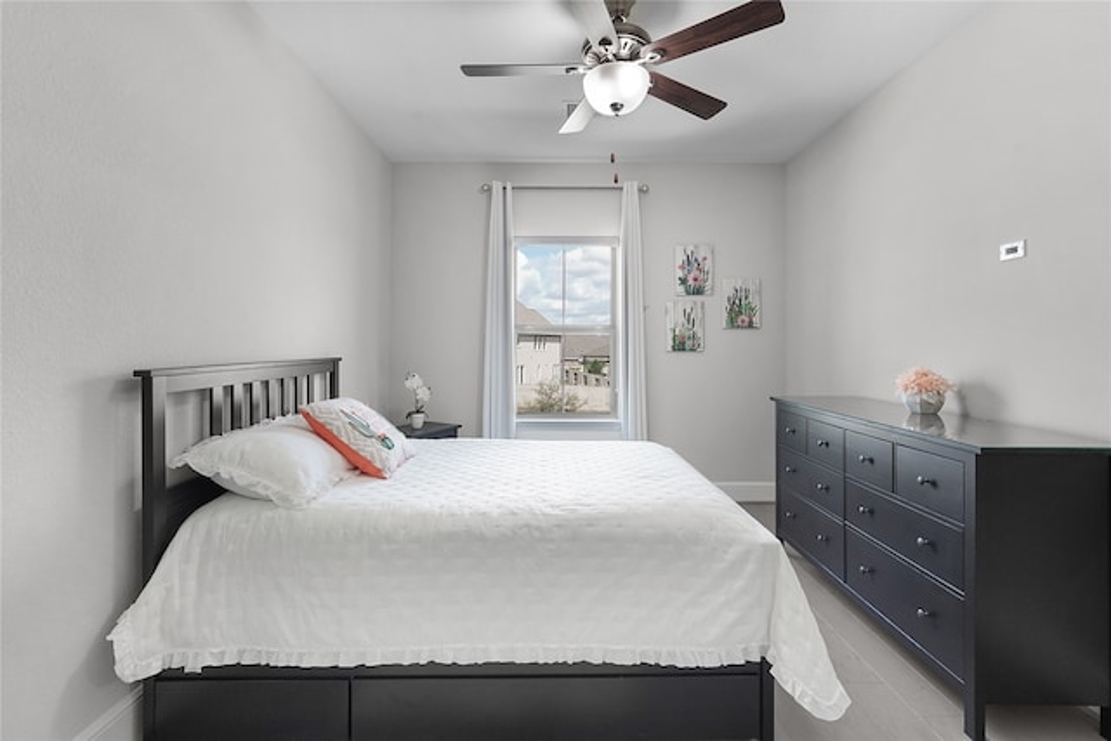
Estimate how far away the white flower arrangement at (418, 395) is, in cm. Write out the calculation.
Edges: (416, 373), (422, 423)
True size: about 37.2 cm
Size in pixels = sqrt((422 - 416)^2 + (423 - 373)^2) = 50 px
Focal length: about 590 px
Distance from the camera = focal length * true size / size in pixels = 590 * 37.2 / 50 = 439.0 cm
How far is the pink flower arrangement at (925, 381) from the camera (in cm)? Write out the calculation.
Edges: (896, 382), (953, 384)
True size: about 25.6 cm
Size in pixels = sqrt((953 - 896)^2 + (384 - 382)^2) = 57 px
Distance from the camera = focal length * true size / size in pixels = 590 * 25.6 / 57 = 265.0 cm
